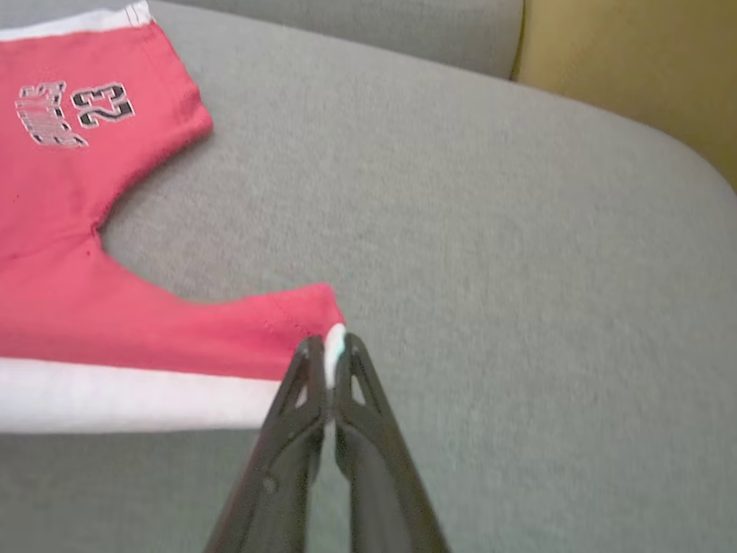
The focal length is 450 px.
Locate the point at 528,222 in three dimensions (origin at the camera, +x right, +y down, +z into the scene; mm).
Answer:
(106, -35, 314)

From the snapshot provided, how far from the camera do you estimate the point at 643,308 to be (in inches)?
11.98

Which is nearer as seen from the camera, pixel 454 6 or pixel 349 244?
pixel 349 244

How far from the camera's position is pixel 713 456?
268 millimetres

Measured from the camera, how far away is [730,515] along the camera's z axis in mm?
254

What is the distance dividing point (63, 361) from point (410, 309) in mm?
175

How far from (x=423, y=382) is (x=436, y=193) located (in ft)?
0.42

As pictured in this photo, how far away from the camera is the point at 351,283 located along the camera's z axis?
25.9 centimetres

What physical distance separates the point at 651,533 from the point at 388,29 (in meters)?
0.46

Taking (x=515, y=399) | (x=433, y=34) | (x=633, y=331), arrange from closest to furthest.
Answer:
(x=515, y=399) → (x=633, y=331) → (x=433, y=34)

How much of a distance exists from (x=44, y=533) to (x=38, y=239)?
146 millimetres

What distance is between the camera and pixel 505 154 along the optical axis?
13.52 inches

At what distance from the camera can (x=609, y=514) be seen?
236mm

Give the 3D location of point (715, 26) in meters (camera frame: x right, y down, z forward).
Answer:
(0.272, -0.195, 0.383)

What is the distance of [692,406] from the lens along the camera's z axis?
0.28m

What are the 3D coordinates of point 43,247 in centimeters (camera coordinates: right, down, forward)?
(-17.1, -1.6, 22.2)

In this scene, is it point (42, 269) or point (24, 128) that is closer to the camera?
point (42, 269)

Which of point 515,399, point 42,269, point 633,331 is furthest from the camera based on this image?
point 633,331

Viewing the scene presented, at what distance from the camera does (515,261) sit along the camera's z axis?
0.29 meters

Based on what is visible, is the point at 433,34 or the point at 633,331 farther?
the point at 433,34

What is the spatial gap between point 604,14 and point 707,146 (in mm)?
172

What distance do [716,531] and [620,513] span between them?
0.201ft

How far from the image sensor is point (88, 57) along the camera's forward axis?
0.30 metres
